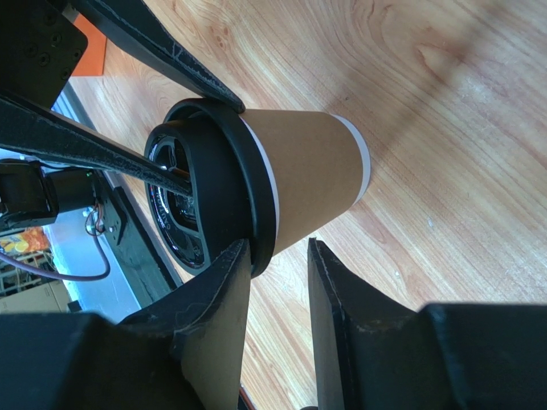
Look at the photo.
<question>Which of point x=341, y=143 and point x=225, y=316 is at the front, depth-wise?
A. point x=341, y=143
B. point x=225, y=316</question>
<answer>B. point x=225, y=316</answer>
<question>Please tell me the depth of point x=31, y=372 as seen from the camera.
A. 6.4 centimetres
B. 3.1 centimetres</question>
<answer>B. 3.1 centimetres</answer>
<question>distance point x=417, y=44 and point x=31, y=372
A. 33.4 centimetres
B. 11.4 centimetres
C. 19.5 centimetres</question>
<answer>C. 19.5 centimetres</answer>
